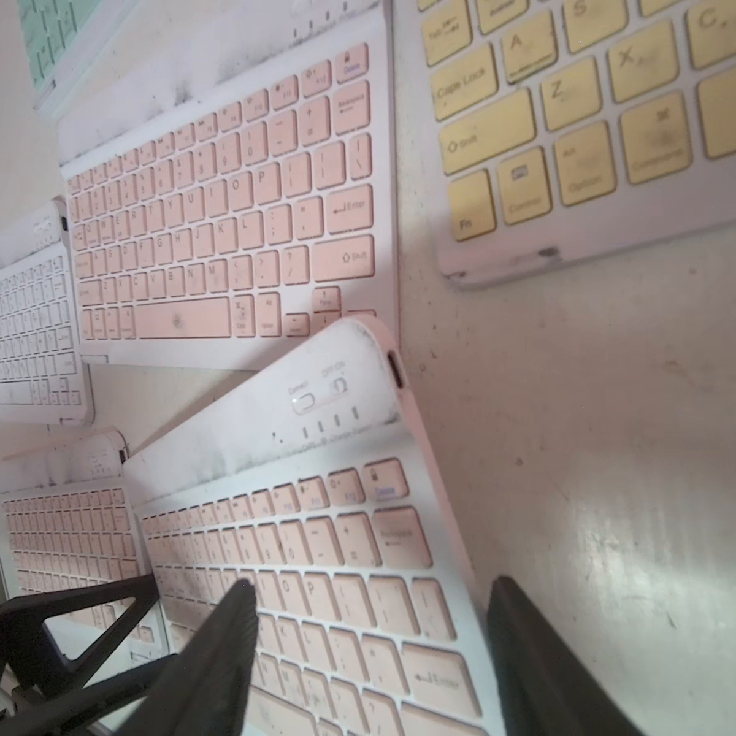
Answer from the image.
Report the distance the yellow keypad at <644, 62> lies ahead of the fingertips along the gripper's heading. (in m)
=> 0.075m
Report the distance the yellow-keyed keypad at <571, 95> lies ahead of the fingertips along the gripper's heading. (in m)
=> 0.082m
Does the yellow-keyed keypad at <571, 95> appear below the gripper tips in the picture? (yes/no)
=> No
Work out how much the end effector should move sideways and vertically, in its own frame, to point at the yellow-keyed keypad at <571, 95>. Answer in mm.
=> Right: 59mm, up: 101mm
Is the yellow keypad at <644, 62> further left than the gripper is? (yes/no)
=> No
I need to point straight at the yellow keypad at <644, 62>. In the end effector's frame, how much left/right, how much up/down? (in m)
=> Right: 0.075m, up: 0.107m
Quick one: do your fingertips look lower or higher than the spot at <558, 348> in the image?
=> Lower
